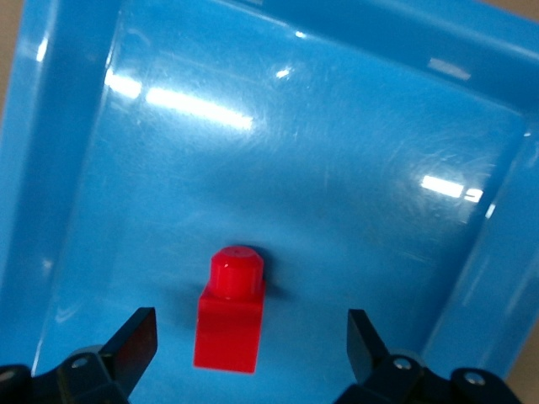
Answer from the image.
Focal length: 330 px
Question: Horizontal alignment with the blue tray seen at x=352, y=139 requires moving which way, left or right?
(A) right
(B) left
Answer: A

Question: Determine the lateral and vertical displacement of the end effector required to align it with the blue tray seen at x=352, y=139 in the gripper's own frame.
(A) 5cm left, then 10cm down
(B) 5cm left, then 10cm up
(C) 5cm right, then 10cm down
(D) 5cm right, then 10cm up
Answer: D

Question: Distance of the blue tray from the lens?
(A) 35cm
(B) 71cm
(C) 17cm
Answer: C

